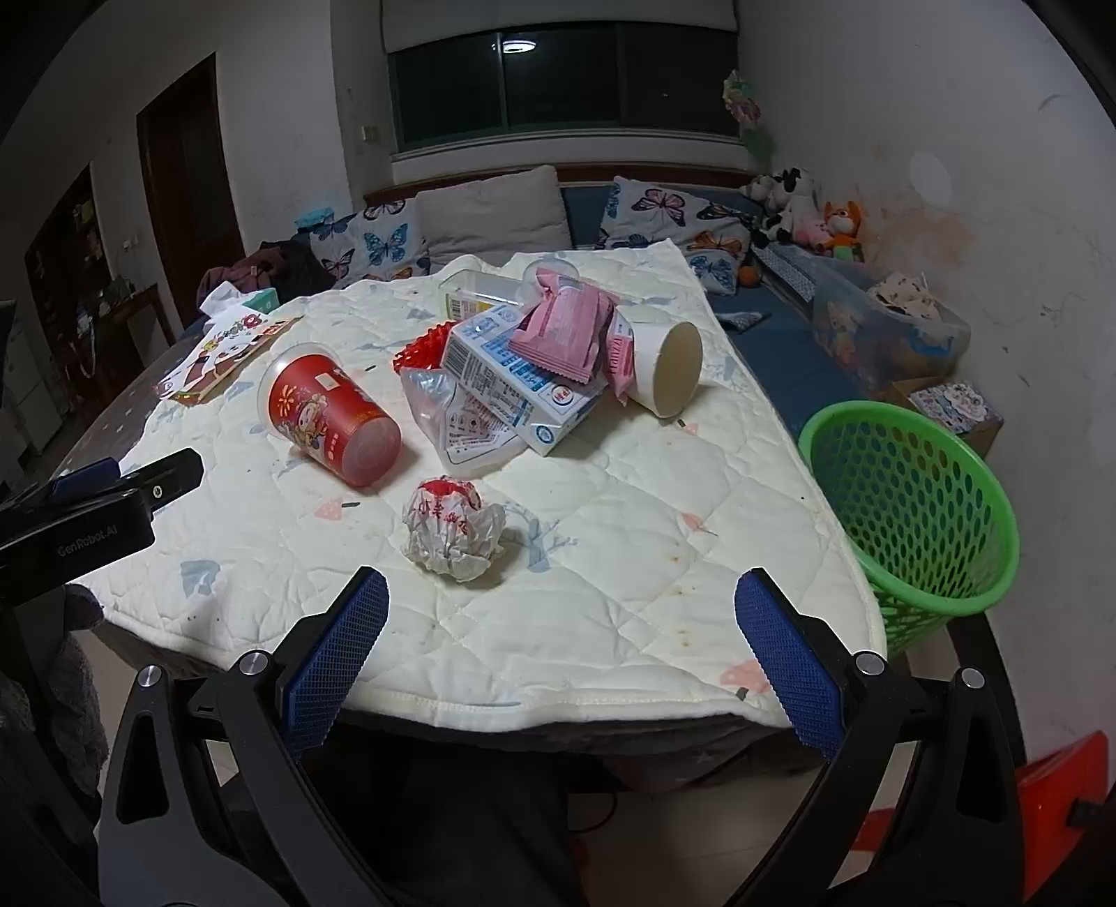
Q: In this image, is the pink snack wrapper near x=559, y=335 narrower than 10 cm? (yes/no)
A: yes
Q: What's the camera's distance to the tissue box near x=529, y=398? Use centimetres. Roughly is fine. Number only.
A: 28
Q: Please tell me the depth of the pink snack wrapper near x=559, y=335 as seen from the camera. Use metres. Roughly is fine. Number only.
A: 0.29
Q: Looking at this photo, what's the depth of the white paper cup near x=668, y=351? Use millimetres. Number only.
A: 302
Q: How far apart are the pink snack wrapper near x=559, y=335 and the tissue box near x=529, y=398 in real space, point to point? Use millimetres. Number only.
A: 49
